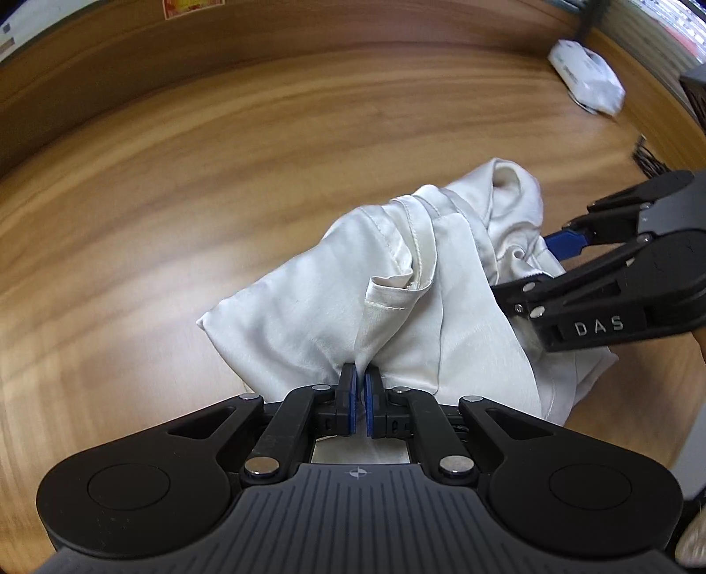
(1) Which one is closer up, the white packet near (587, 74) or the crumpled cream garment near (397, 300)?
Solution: the crumpled cream garment
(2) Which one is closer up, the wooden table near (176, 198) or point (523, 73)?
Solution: the wooden table near (176, 198)
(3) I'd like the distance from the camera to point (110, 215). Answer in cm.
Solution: roughly 19.6 cm
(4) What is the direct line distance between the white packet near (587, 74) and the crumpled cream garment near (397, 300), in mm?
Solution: roughly 548 mm
